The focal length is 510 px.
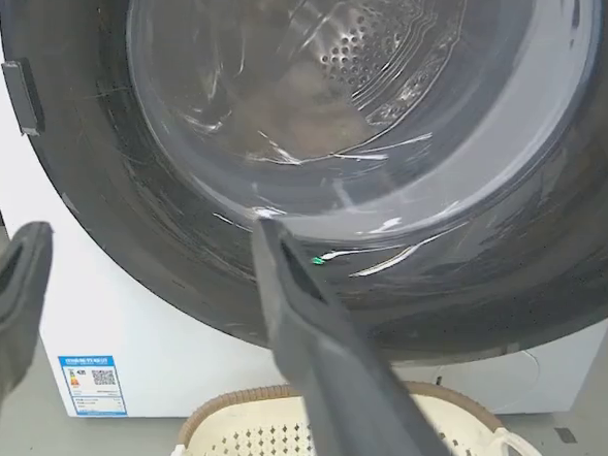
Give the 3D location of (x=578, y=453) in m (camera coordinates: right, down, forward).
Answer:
(0.306, 0.258, 0.679)

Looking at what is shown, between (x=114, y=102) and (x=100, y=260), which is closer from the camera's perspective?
(x=114, y=102)

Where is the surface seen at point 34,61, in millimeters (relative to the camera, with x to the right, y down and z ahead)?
(-203, -129, 346)

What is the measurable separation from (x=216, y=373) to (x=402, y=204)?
283 millimetres

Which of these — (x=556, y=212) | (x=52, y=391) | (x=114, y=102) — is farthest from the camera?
(x=52, y=391)

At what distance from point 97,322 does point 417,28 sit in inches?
16.83

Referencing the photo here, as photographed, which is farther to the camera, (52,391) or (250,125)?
(52,391)

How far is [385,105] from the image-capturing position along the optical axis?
486mm

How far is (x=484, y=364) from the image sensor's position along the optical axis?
0.624m

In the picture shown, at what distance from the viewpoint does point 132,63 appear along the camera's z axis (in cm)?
40.1

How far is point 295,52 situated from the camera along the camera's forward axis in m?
0.449

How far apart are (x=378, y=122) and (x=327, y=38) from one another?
92 mm

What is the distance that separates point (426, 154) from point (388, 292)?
129 millimetres

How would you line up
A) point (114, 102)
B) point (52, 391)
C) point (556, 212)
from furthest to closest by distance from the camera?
point (52, 391)
point (556, 212)
point (114, 102)

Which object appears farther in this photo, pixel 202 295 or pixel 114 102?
pixel 202 295

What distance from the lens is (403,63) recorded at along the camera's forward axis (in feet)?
1.533

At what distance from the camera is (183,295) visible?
0.478m

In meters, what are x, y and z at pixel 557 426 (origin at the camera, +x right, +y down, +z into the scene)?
(0.296, 0.239, 0.708)

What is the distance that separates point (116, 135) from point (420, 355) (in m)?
0.312

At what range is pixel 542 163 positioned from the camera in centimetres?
45.2

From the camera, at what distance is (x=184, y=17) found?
405mm

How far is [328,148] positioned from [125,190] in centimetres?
19.7

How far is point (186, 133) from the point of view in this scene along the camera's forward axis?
45.4 centimetres
